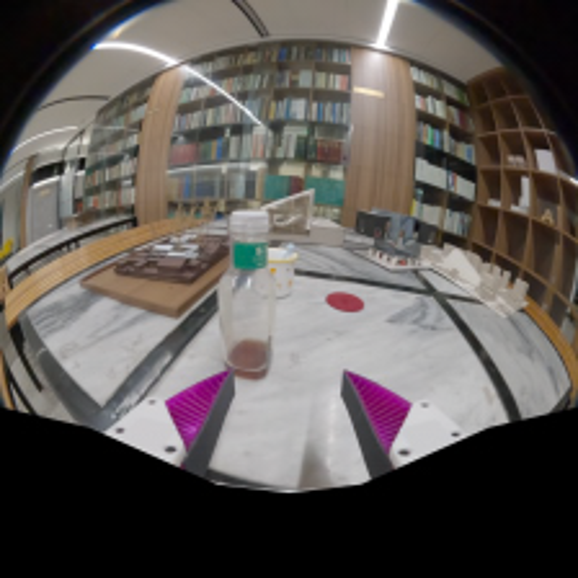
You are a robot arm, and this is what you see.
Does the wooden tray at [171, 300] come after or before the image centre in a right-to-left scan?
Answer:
After.
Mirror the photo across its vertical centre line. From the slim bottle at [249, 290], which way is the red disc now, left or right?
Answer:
Left.
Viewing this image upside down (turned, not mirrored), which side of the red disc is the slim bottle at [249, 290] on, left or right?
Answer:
Right.
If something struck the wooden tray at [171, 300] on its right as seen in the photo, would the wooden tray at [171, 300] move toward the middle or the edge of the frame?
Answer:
The edge.
